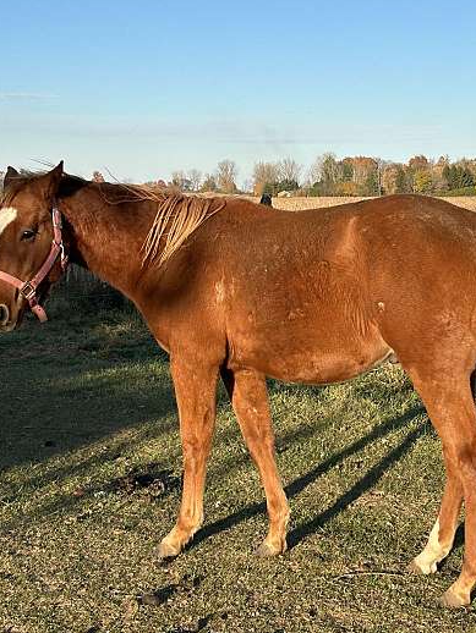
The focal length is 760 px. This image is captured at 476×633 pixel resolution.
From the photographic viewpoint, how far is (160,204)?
4.91 metres

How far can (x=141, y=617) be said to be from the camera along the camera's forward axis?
13.0ft

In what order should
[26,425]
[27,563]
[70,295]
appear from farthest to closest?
[70,295] → [26,425] → [27,563]

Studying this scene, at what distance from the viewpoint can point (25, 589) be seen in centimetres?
430

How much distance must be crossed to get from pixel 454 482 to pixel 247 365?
4.56 feet

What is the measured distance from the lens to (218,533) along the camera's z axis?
503cm

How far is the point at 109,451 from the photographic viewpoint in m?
6.77

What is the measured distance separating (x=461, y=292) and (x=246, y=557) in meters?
2.07

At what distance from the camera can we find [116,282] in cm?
495

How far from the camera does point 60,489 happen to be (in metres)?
5.84

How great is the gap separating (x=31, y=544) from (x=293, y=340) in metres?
2.16

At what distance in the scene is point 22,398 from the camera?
857 cm

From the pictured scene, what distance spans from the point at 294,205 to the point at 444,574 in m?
27.5

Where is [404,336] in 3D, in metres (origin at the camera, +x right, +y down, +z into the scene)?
(0.89, 0.11, 4.06)

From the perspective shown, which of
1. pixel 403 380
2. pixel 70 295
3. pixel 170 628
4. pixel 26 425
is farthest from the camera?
pixel 70 295

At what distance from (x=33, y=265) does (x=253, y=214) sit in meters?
1.39

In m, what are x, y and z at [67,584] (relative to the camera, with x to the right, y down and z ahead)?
(-0.96, 1.52, 4.36)

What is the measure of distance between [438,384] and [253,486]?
2.24 meters

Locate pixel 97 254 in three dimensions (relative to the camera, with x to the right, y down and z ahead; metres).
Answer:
(-0.89, -0.39, 4.88)

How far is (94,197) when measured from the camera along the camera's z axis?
490 centimetres

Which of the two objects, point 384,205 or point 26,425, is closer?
point 384,205

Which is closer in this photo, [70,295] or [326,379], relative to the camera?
[326,379]
